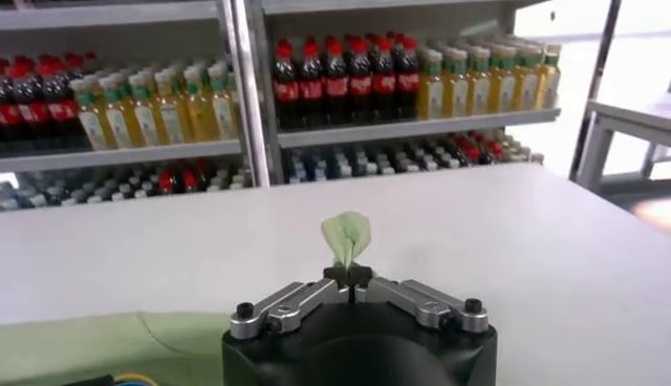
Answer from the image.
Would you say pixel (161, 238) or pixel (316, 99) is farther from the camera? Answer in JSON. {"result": "pixel (316, 99)"}
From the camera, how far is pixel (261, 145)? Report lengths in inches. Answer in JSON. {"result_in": 36.4}
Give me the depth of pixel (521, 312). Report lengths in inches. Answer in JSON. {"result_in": 11.0}
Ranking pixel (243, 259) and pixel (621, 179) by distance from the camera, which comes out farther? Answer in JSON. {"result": "pixel (621, 179)"}
